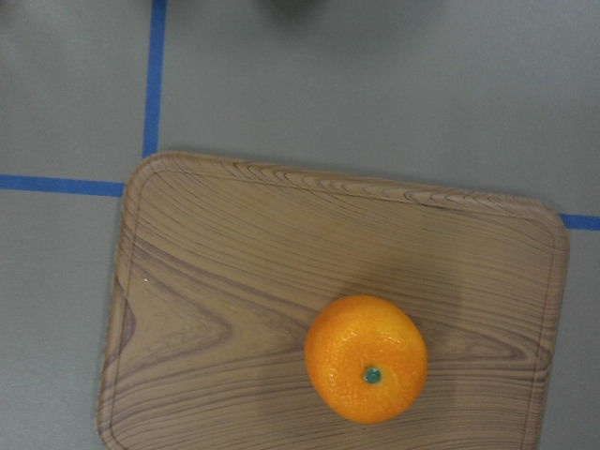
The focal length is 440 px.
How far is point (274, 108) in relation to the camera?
0.979 ft

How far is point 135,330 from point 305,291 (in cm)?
11.7

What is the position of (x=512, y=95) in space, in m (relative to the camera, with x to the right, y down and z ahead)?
(0.145, -0.091, 0.298)

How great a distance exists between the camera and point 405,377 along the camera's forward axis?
240 millimetres

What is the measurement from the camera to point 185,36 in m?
0.297

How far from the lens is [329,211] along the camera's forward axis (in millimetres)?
292

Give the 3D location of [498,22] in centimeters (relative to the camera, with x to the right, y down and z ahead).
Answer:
(13.5, -14.0, 29.7)

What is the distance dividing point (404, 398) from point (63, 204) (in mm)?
254

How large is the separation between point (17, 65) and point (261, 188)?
188 millimetres

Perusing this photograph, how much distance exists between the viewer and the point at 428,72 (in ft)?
0.978

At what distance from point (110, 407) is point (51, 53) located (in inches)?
9.63

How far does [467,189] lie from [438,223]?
3.3cm

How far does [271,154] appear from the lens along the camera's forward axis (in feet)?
0.982

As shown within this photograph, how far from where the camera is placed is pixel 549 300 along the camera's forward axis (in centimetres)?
29.5

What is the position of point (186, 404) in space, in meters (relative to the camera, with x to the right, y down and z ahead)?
(-0.077, 0.120, 0.295)

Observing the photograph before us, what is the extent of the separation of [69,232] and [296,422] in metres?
0.202

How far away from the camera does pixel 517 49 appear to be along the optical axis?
29.8 cm

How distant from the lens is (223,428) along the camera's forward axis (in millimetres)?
295
